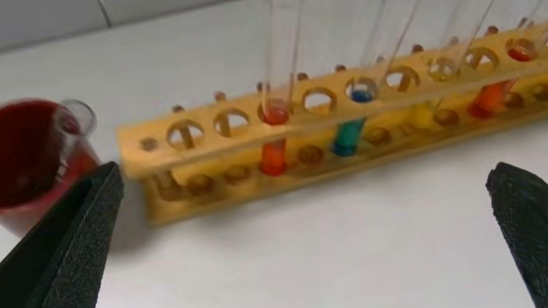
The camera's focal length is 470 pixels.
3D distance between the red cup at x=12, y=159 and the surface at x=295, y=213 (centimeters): 21
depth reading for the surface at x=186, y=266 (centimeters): 35
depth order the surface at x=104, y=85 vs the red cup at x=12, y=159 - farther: surface at x=104, y=85
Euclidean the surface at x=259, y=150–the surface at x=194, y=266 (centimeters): 10
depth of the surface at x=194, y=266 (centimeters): 35
